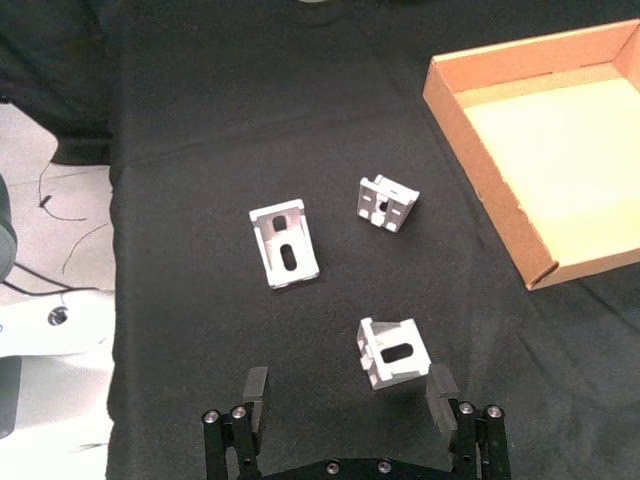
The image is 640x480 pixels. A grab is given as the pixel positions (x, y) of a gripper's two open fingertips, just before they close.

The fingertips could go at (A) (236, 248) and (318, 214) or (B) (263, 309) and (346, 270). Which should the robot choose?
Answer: A

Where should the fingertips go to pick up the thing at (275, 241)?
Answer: [[244, 257], [324, 236]]

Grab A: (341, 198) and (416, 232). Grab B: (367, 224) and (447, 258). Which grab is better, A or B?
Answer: A

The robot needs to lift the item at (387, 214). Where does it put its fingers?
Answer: [[335, 207], [421, 223]]

